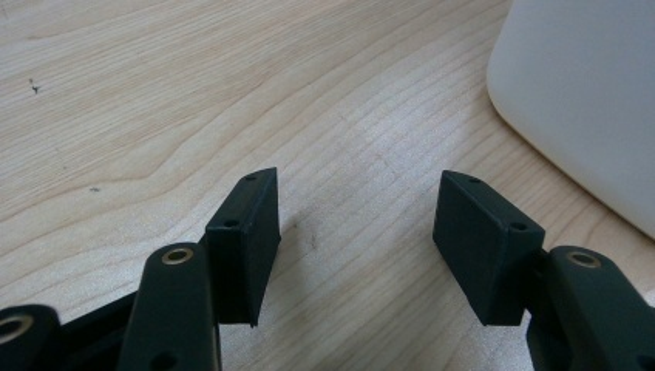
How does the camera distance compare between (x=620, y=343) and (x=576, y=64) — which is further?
(x=576, y=64)

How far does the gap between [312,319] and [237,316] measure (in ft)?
0.105

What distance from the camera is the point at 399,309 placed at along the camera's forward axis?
0.099 m

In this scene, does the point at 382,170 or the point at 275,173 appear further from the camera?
the point at 382,170

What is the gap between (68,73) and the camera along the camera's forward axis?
0.150 m

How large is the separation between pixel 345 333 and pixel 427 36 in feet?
0.429

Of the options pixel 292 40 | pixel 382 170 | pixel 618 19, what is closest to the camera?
pixel 618 19

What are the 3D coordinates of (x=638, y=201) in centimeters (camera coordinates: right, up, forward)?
(9.2, -0.5, 9.9)

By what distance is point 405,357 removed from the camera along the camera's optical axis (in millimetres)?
93

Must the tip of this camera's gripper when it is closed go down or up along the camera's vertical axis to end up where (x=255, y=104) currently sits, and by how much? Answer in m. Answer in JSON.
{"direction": "up", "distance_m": 0.041}

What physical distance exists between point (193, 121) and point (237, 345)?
3.40 inches

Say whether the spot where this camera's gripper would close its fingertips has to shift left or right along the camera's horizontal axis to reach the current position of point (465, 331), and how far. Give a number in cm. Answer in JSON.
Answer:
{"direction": "right", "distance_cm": 3.0}

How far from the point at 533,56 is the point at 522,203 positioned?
0.047 metres

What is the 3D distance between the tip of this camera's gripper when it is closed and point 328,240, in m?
0.015

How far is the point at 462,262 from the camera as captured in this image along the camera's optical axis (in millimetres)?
82

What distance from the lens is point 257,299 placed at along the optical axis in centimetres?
7.4

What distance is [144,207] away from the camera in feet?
0.385

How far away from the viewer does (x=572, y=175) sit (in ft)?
0.373

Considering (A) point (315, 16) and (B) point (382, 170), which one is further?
(A) point (315, 16)

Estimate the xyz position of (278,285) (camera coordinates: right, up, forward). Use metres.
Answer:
(-0.015, -0.031, 0.103)

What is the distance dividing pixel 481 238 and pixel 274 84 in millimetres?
104

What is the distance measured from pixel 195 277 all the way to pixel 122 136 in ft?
0.324

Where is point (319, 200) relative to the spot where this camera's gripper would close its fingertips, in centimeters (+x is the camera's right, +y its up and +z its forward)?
(-1.3, 0.3, 0.3)

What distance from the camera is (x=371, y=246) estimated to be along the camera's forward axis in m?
0.108

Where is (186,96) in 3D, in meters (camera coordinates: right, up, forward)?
(-0.060, 0.038, 0.141)

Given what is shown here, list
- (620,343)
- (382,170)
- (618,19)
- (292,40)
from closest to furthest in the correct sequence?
(620,343), (618,19), (382,170), (292,40)

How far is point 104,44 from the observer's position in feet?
0.521
